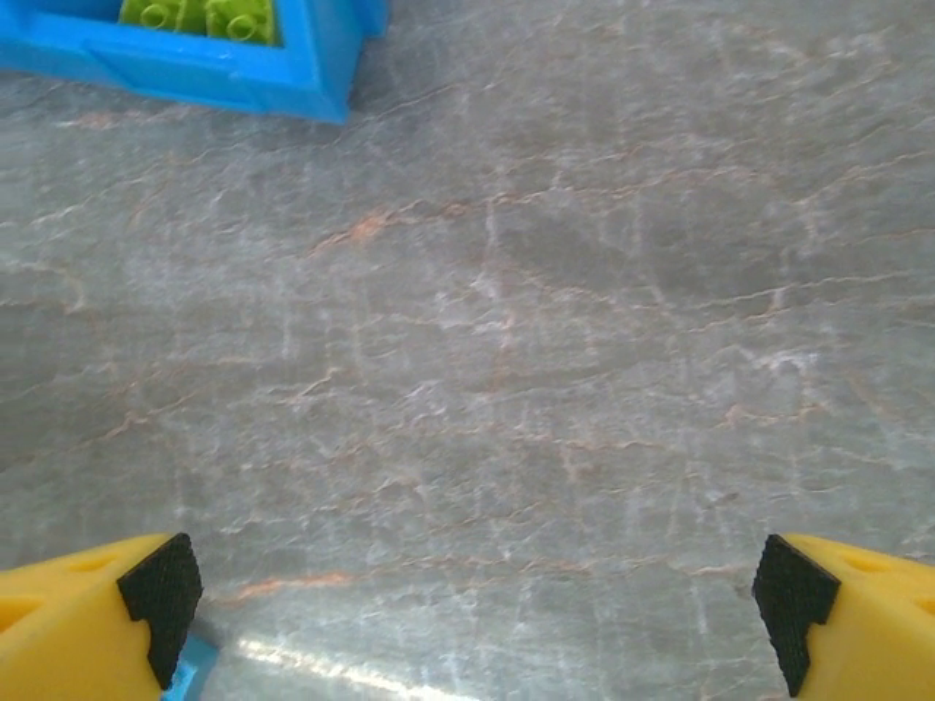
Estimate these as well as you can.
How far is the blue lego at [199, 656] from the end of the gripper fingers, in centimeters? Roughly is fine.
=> Something like 23 centimeters.
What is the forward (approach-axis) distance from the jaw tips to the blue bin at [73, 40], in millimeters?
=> Still 214 millimeters.
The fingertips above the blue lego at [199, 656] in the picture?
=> Yes.
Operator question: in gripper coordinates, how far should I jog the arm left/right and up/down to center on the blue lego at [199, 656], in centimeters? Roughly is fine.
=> The gripper should go 12 centimeters left and 17 centimeters down.
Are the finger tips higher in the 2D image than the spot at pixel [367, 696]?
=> Yes.
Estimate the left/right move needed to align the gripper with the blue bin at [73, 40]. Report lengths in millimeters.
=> Something like 176 millimeters left.
